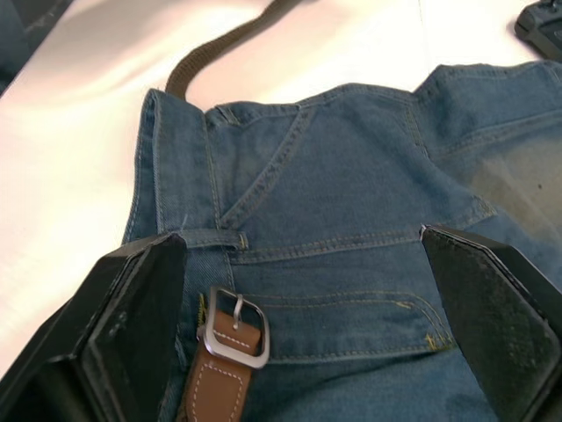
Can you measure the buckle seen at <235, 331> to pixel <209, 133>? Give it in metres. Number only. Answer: 0.141
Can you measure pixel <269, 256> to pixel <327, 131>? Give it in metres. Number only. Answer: 0.114
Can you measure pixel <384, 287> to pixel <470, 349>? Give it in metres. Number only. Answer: 0.128
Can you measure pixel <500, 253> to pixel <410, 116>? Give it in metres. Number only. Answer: 0.245
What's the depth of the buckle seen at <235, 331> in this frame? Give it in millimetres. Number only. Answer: 168
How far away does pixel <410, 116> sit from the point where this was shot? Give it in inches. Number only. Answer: 11.5
